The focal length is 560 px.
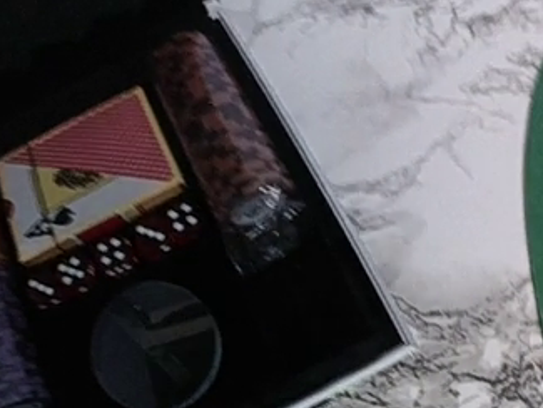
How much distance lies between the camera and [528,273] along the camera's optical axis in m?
0.260

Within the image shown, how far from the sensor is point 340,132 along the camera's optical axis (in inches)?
11.79

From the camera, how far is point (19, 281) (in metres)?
0.255

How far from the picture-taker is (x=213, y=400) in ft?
0.744

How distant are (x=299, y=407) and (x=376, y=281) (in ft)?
0.199

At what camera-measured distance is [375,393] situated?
0.799ft

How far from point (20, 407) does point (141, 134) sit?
143 mm

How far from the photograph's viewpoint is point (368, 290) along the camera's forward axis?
232 mm

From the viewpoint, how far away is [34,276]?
258mm

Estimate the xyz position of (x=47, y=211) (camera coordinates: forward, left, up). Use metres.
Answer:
(0.266, 0.111, -0.002)

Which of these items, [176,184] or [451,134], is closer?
[176,184]

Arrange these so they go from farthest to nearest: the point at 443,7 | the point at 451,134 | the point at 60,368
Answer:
the point at 443,7 > the point at 451,134 > the point at 60,368

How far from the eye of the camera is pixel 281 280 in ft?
0.819

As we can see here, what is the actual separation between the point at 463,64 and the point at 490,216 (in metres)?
0.096

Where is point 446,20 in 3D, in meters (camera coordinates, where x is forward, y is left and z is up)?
(0.327, -0.108, 0.115)

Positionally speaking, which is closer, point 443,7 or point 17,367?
point 17,367

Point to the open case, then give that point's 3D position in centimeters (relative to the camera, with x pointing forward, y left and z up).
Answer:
(319, 323), at (23.6, -2.1, -5.1)

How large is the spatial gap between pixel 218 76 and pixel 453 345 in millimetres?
171
